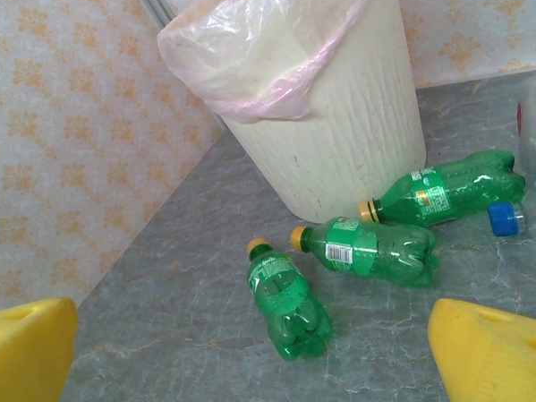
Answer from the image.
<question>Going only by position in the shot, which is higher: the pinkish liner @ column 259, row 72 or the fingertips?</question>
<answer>The pinkish liner @ column 259, row 72.</answer>
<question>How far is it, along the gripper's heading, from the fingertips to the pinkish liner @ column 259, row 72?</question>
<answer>0.258 metres.</answer>
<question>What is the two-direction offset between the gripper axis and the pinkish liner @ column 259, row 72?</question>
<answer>0.005 metres to the right; 0.026 metres up.</answer>
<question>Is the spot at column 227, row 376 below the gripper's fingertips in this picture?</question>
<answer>Yes.</answer>
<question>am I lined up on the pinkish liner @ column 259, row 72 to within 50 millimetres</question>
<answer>Yes.</answer>
